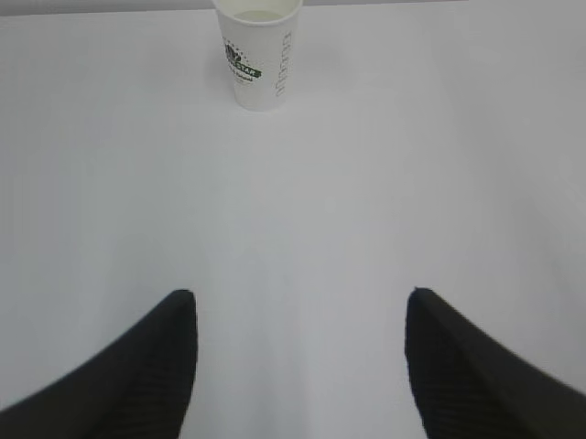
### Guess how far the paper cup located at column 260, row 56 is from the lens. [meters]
I'd estimate 0.430m.

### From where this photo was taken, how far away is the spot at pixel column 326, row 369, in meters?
Maybe 0.336m.

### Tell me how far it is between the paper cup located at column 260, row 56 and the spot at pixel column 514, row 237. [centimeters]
Looks like 28.7cm.

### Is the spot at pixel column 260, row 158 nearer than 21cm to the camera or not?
no

